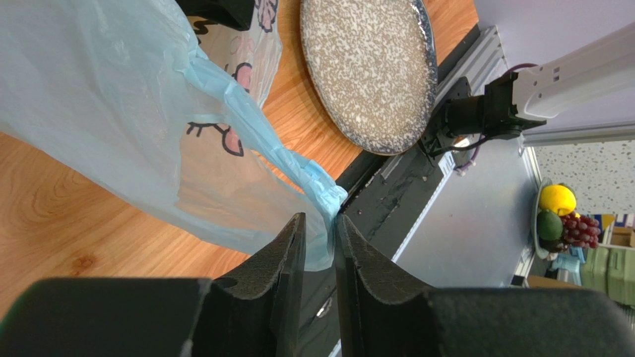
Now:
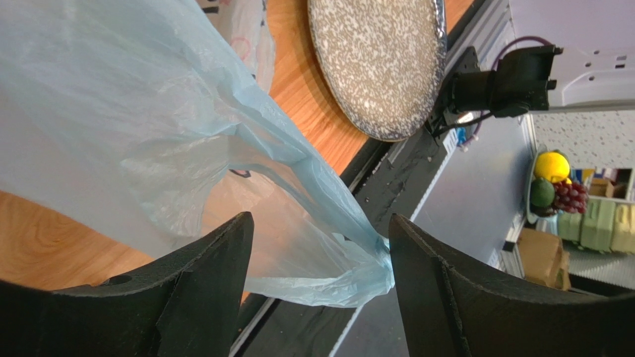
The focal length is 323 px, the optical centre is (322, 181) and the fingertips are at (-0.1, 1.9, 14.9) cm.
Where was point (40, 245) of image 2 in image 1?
[35, 214]
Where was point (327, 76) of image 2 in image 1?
[318, 88]
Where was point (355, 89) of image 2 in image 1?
[347, 104]
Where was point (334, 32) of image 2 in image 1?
[326, 51]
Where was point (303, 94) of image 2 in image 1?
[295, 104]
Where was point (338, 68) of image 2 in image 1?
[329, 83]
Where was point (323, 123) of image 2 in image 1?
[315, 132]
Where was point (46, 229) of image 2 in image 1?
[43, 200]
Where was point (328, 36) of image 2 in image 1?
[320, 54]
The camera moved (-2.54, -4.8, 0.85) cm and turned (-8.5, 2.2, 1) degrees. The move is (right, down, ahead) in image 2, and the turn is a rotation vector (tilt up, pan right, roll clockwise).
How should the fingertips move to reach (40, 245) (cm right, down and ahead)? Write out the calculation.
Same point in image 1: (35, 214)
Lens distortion: small
With the camera's turn undone = (35, 214) rotated by (8.5, -2.2, -1) degrees = (14, 172)
Disparity in y = 172 - 245 = -73 px
Pixels from centre = 172 - 181 = -9 px
Depth = (focal length * move down - pixels from centre * move ahead) / disparity = (323 * (-4.8) - (-9) * 0.85) / (-73) = (-1550.4 - (-7.65)) / (-73) = -1542.75 / (-73) = 21.1 cm
Right of the camera: about -18.6 cm
Down from the camera: about 4.2 cm
Offset = (right, down, depth) - fingertips = (-18.6, 4.2, 21.1) - (-0.1, 1.9, 14.9) = (-18.5, 2.3, 6.2) cm
Between the fingers? no
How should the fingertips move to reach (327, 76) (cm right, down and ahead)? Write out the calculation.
Same point in image 1: (318, 88)
Lens distortion: small
With the camera's turn undone = (318, 88) rotated by (8.5, -2.2, -1) degrees = (303, 33)
Disparity in y = 33 - 76 = -43 px
Pixels from centre = 33 - 181 = -148 px
Depth = (focal length * move down - pixels from centre * move ahead) / disparity = (323 * (-4.8) - (-148) * 0.85) / (-43) = (-1550.4 - (-125.8)) / (-43) = -1424.6 / (-43) = 33.1 cm
Right of the camera = (x - centre x) * depth / focal length = (327 - 322) * 33.1 / 323 = 0.5 cm
Down from the camera = (y - centre y) * depth / focal length = (76 - 181) * 33.1 / 323 = -10.8 cm
Offset = (right, down, depth) - fingertips = (0.5, -10.8, 33.1) - (-0.1, 1.9, 14.9) = (0.6, -12.7, 18.2) cm
Between the fingers? no
